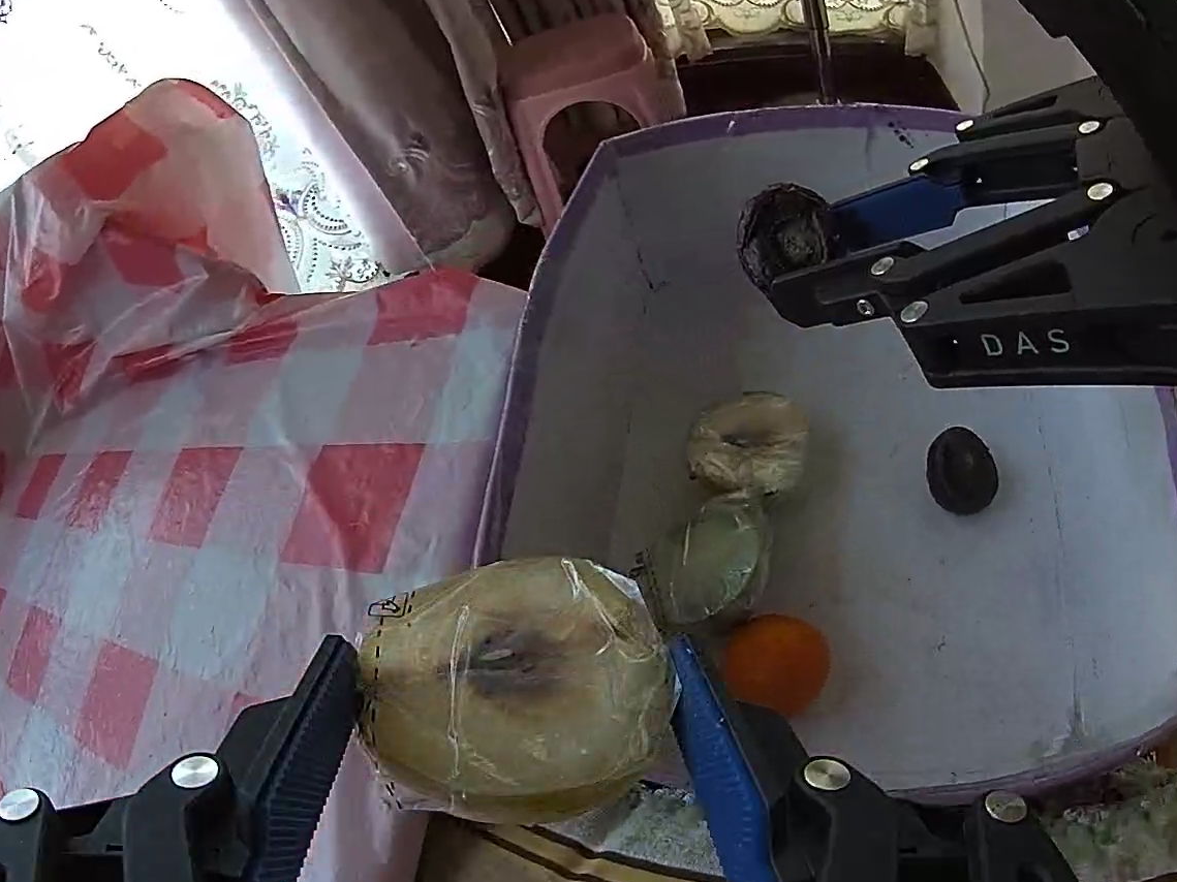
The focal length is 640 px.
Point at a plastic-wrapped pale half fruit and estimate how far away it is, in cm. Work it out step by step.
Pixel: (514, 684)
Endpoints: (363, 712), (669, 671)
Span in pixels = sqrt((669 - 363)^2 + (712 - 671)^2) = 309 px
True span ≈ 5.7 cm
Distance = focal length * true span / span in pixels = 640 * 5.7 / 309 = 11.8 cm
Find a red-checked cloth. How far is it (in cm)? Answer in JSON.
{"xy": [118, 479], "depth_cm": 33.6}
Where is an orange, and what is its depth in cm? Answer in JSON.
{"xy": [778, 661], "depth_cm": 22.6}
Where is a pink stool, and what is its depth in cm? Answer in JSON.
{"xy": [594, 60], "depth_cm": 89.5}
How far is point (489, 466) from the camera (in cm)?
23.2
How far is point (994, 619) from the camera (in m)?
0.22
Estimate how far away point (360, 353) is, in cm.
29.5
